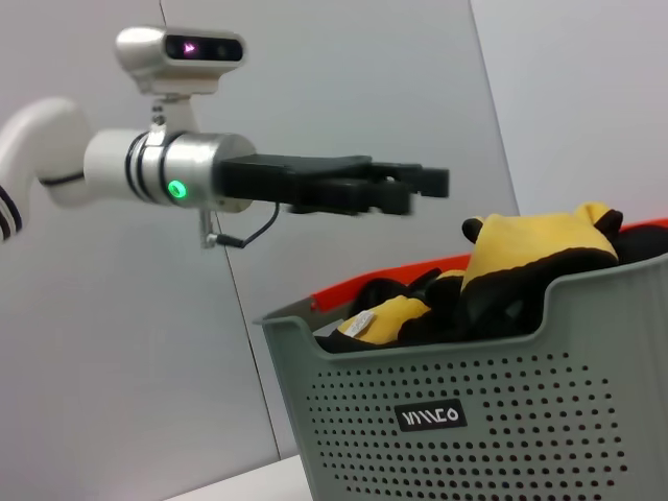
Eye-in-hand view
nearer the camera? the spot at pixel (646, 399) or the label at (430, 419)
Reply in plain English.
Looking at the spot at pixel (646, 399) and the label at (430, 419), the camera sits closer to the spot at pixel (646, 399).
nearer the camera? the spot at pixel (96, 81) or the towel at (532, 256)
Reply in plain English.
Looking at the spot at pixel (96, 81) and the towel at (532, 256), the camera sits closer to the towel at (532, 256).
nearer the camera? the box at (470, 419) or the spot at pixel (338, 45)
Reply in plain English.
Looking at the box at (470, 419) and the spot at pixel (338, 45), the camera sits closer to the box at (470, 419).
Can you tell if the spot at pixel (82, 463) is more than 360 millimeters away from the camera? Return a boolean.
True
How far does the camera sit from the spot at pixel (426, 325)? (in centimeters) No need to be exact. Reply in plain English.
The distance between the lens and the spot at pixel (426, 325) is 53 centimeters.
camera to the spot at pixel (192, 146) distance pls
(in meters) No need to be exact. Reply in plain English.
The spot at pixel (192, 146) sits 0.45 meters from the camera.
